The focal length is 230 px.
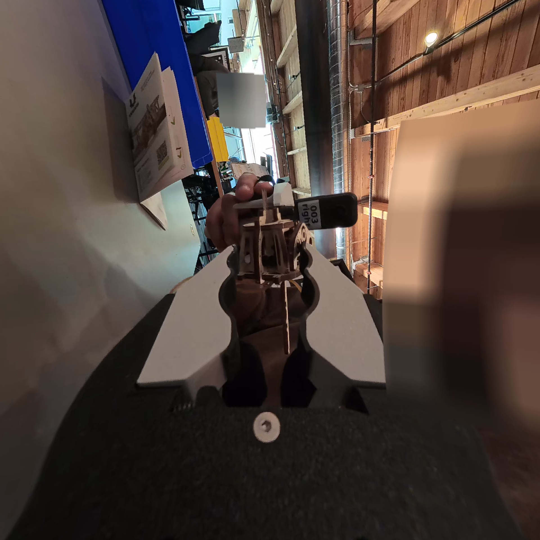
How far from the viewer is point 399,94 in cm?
315.4

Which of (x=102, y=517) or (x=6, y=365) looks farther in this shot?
(x=6, y=365)

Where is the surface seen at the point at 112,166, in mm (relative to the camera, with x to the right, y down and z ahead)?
(-171, -113, 247)

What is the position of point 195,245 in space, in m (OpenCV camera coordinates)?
(-0.205, -0.068, 0.623)

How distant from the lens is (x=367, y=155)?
4.018 m

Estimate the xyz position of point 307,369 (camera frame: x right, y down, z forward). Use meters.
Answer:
(0.012, 0.032, 0.074)

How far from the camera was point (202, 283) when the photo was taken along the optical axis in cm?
10.0

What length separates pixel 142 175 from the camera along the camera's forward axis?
0.293 metres

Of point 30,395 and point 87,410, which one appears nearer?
point 87,410

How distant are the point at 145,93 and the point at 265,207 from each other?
285mm

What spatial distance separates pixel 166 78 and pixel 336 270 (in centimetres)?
36.3

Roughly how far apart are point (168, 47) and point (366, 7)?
4.597m

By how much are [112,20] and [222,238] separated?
390mm

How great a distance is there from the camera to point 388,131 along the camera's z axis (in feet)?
11.516

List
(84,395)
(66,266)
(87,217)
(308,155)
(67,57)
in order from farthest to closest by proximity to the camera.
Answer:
1. (308,155)
2. (67,57)
3. (87,217)
4. (66,266)
5. (84,395)

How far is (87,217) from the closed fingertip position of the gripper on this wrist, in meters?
0.152

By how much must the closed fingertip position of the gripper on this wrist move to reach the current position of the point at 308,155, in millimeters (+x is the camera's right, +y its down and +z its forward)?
(700, -2066, 3981)

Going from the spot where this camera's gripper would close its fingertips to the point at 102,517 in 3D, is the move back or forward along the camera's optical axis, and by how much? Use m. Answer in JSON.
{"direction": "back", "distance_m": 0.114}

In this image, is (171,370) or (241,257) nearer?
(171,370)

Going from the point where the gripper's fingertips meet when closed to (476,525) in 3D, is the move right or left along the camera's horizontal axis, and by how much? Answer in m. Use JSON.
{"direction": "right", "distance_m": 0.035}

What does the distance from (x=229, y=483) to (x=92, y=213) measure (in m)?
0.221

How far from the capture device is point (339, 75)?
3190mm

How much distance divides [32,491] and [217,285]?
12.0cm

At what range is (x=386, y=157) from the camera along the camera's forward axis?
368.7 centimetres

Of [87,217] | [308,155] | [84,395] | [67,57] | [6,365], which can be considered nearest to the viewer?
[84,395]

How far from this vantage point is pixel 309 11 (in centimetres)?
331.9

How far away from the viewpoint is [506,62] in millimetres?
2012
